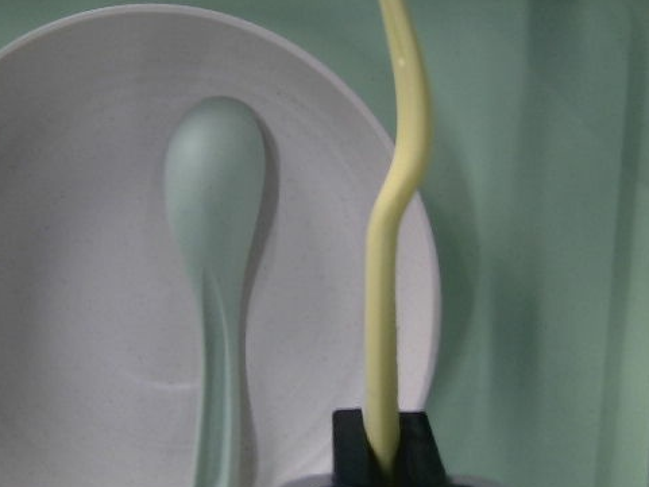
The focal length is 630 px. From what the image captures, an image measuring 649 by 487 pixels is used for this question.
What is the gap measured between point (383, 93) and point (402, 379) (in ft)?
0.326

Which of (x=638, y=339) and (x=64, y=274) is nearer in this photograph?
(x=638, y=339)

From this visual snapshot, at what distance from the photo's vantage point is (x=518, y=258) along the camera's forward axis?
21.9 cm

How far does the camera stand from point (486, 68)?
0.215 m

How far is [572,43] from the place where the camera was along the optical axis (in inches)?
8.25

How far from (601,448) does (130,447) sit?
0.563 ft

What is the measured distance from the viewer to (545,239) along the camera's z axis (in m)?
0.217

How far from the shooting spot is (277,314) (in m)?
0.230

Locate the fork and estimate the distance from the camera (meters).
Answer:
(391, 198), 0.151 meters

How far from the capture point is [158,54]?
0.717 ft

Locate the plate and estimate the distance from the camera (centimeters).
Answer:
[35,306], 24.3 centimeters

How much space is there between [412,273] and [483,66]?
0.250ft

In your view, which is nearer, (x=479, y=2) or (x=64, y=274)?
(x=479, y=2)

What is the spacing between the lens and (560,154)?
214 mm

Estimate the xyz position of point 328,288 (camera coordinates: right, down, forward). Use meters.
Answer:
(0.002, 0.016, 0.227)

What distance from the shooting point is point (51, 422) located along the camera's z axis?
242 millimetres

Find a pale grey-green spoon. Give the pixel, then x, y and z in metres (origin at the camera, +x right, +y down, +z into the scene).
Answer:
[216, 239], at (-0.038, -0.001, 0.219)

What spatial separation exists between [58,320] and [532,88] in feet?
0.638

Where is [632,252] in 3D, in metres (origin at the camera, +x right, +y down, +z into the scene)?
(0.105, 0.003, 0.212)
